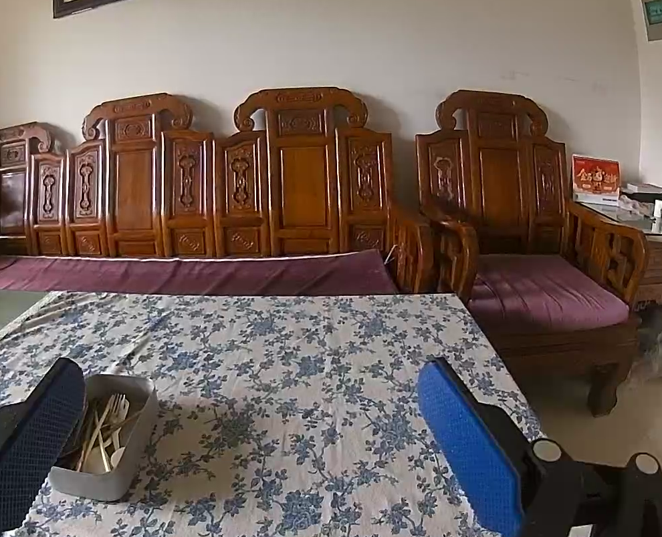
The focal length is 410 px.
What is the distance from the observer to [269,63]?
1.485 meters

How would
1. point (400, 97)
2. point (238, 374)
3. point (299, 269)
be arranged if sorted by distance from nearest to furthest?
point (238, 374)
point (299, 269)
point (400, 97)

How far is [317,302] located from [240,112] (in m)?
0.939

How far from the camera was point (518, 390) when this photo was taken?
0.629m

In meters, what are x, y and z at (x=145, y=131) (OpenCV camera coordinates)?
(-0.751, -0.571, 1.507)

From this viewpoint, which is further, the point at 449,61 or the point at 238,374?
the point at 449,61

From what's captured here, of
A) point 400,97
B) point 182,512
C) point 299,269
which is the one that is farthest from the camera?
point 400,97

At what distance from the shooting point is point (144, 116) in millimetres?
1492

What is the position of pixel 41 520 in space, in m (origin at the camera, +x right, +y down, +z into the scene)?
(-0.325, 0.315, 0.332)

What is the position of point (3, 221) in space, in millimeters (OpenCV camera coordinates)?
(-1597, -222, 1552)

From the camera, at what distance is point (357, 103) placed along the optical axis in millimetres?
1499

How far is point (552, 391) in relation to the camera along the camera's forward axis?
4.342ft

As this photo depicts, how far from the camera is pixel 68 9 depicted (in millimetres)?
1315

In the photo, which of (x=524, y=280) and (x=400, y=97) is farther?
(x=400, y=97)

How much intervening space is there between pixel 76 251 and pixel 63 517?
1.511 metres

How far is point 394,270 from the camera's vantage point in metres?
1.404

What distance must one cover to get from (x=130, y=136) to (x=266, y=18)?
0.757 metres

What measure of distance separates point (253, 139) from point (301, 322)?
3.097ft

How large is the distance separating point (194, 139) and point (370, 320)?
3.598 feet

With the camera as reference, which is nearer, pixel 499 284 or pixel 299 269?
pixel 499 284

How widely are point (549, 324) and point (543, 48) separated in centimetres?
122.2

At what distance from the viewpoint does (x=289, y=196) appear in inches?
61.50

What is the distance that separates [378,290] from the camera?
1.262 m
